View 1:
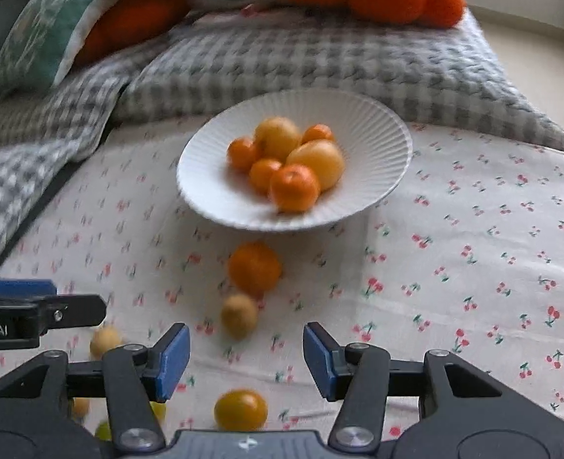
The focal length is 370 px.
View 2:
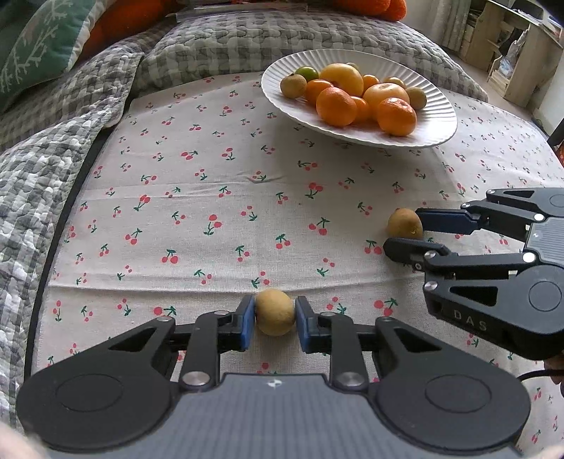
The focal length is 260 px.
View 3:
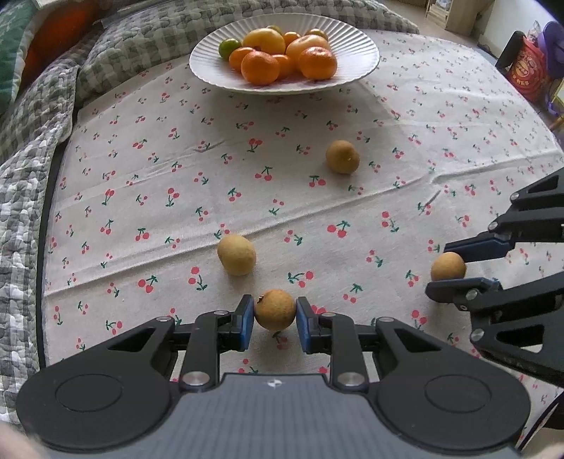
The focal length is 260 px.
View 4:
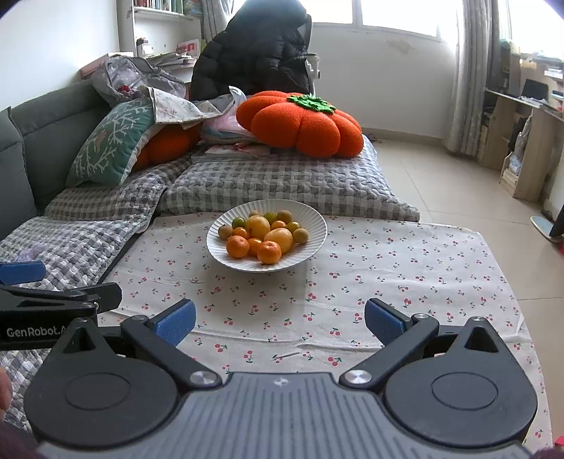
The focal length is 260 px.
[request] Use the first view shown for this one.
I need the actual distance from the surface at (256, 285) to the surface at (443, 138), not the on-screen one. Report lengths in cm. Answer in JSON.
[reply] {"result_cm": 26.3}
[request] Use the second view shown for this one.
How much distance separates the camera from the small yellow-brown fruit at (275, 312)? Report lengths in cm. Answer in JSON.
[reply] {"result_cm": 14.0}
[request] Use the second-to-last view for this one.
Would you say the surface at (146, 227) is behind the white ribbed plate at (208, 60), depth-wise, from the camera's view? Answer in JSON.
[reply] {"result": false}
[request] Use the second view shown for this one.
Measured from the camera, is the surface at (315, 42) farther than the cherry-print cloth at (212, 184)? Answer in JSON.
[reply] {"result": true}
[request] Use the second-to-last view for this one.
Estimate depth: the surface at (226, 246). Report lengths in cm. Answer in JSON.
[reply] {"result_cm": 17.2}
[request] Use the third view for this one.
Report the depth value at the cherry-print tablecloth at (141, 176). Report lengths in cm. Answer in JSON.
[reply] {"result_cm": 22.4}
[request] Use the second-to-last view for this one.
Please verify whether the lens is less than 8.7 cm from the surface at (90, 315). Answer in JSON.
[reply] {"result": false}
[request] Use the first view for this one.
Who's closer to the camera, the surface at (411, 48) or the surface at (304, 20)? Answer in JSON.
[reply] {"result": "surface at (411, 48)"}
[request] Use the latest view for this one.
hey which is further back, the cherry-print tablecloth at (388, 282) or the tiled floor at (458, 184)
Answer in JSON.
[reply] {"result": "tiled floor"}
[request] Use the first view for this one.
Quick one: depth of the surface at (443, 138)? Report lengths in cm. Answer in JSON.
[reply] {"result_cm": 36.4}
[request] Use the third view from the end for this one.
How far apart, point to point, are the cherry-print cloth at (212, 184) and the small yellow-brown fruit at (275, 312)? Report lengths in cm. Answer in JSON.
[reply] {"result_cm": 13.2}
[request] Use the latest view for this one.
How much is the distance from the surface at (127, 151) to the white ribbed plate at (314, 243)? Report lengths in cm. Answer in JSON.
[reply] {"result_cm": 54.8}
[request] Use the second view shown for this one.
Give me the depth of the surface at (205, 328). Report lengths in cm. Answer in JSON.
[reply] {"result_cm": 8.9}
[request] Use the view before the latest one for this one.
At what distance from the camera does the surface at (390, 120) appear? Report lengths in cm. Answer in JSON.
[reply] {"result_cm": 23.0}
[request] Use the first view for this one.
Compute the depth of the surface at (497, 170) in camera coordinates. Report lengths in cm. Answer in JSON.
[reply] {"result_cm": 33.0}
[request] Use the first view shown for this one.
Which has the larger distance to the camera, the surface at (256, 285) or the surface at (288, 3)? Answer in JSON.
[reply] {"result": "surface at (288, 3)"}
